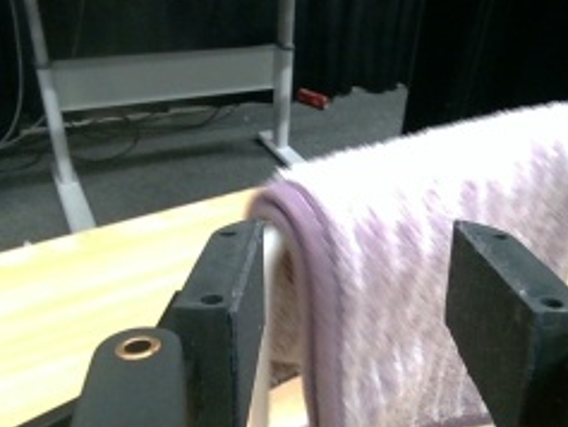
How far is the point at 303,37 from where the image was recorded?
2.297 metres

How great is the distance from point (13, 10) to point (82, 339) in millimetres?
1643

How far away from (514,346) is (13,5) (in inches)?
75.40

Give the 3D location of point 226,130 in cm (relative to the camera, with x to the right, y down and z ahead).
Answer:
(-22.3, -32.3, 207.2)

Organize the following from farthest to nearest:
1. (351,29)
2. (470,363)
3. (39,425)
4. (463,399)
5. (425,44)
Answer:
(351,29) > (425,44) > (463,399) > (470,363) > (39,425)

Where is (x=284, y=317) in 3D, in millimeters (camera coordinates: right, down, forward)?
(0, 33, 165)

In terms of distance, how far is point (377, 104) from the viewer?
8.154 feet

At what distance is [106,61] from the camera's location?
1.559 metres

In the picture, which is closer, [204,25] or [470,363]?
[470,363]

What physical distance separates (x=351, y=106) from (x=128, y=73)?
114.7cm

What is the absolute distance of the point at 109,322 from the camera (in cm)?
36.8

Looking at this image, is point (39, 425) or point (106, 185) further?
point (106, 185)

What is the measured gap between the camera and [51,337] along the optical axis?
35.4cm

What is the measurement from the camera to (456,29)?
141.8cm

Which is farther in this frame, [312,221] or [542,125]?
[542,125]

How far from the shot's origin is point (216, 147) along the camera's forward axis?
195.2cm

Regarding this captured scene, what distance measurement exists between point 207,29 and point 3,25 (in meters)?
0.683

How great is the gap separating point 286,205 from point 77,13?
1.769 m

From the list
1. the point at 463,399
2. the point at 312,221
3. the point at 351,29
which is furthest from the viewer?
the point at 351,29

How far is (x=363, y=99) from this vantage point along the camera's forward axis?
2531 mm

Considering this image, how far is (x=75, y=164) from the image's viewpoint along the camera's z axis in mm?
1791

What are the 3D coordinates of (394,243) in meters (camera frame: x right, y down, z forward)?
(0.033, 0.009, 0.155)

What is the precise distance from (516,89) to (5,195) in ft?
5.049
